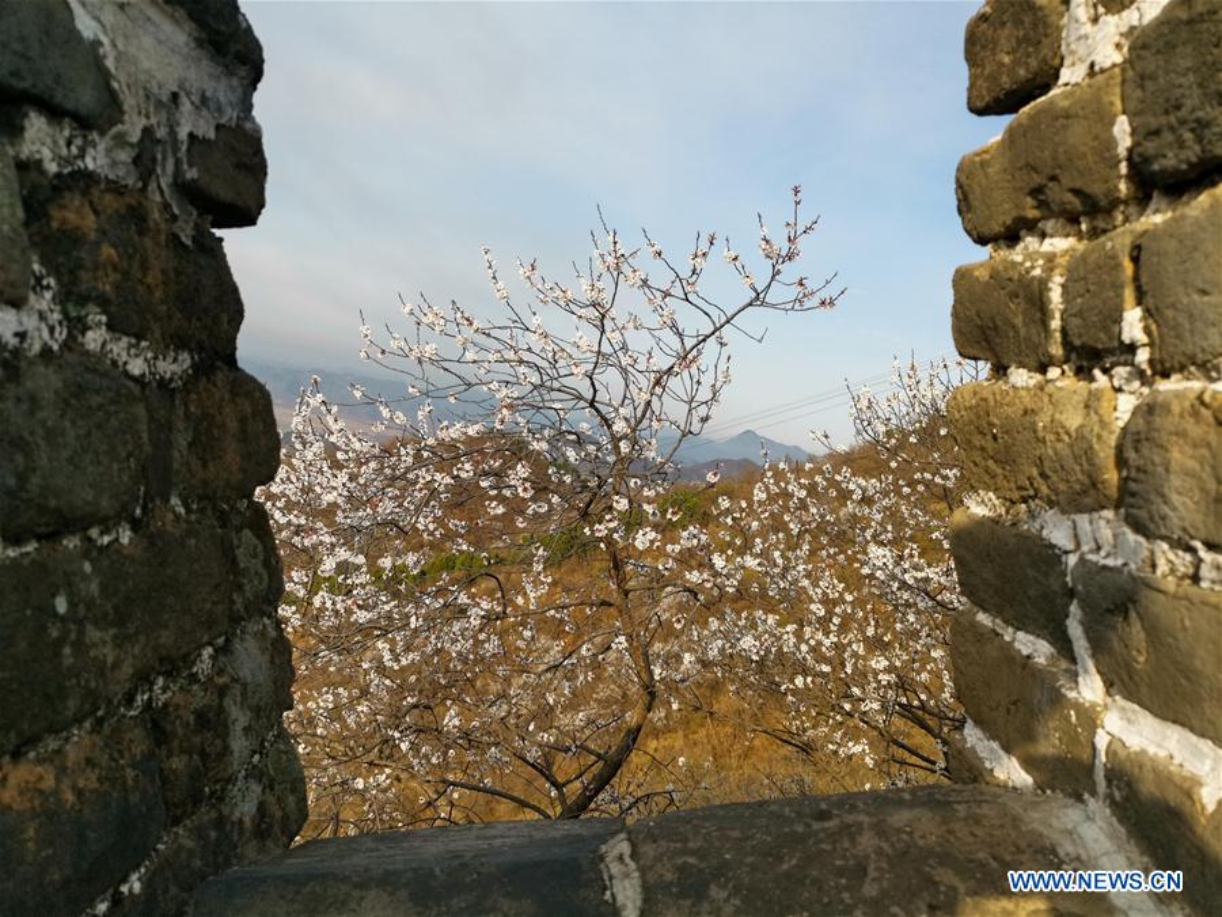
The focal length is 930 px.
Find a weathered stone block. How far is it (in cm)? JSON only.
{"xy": [132, 262], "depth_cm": 119.9}
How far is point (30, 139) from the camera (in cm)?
104.1
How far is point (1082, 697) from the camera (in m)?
1.35
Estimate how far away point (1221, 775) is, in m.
1.10
